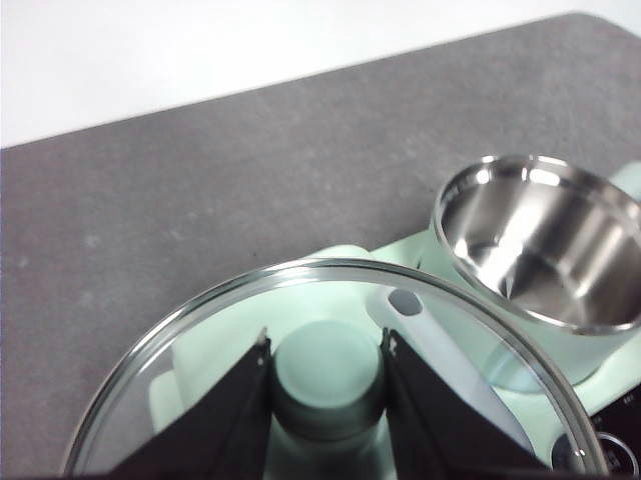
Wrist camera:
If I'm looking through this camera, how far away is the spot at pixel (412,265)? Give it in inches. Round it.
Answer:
That's 16 in.
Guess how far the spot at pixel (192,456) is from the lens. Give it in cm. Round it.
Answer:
Around 7 cm.
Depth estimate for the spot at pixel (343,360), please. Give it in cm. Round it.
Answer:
11 cm from the camera.
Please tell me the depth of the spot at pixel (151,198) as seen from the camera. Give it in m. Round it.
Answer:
Approximately 0.51 m.
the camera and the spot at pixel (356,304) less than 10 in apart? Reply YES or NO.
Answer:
YES
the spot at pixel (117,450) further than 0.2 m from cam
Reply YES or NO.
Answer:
NO
